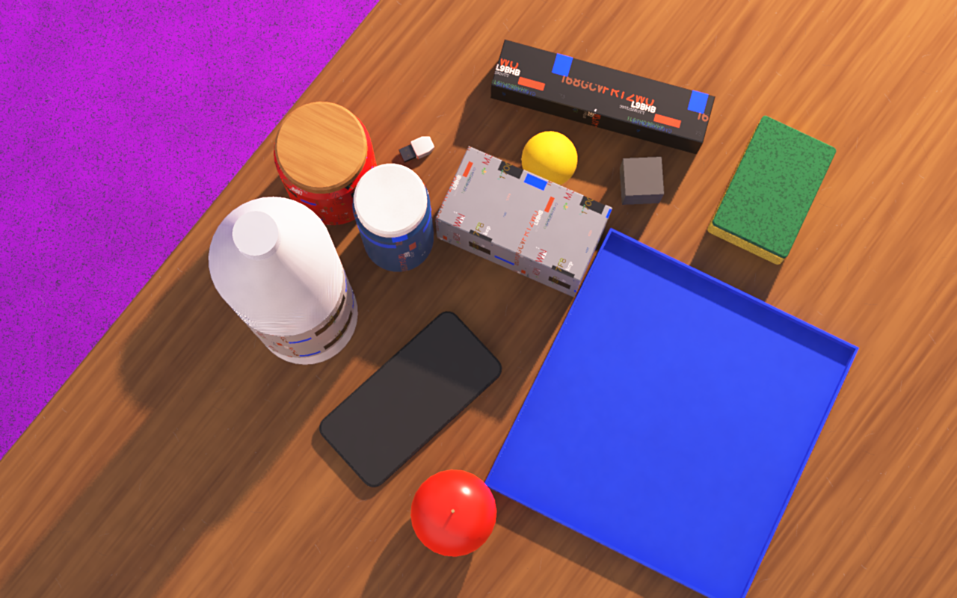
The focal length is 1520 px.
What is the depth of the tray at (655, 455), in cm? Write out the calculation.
Actual span ~ 24.6 cm
Edge pixels: (610, 548), (738, 289)
Apparent span = sqrt((738 - 610)**2 + (548 - 289)**2) = 289 px
Distance from the camera = focal length * actual span / apparent span = 1520 * 24.6 / 289 = 129.4 cm
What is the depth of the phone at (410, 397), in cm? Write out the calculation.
Actual span ~ 15.2 cm
Edge pixels: (343, 459), (477, 337)
Apparent span = sqrt((477 - 343)**2 + (459 - 337)**2) = 181 px
Distance from the camera = focal length * actual span / apparent span = 1520 * 15.2 / 181 = 127.6 cm
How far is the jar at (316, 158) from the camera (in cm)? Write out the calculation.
Actual span ~ 7.4 cm
Edge pixels: (275, 141), (361, 177)
Apparent span = sqrt((361 - 275)**2 + (177 - 141)**2) = 93 px
Distance from the camera = focal length * actual span / apparent span = 1520 * 7.4 / 93 = 120.9 cm
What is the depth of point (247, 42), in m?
2.048
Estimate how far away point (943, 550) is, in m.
1.269
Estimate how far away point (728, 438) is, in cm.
128.2
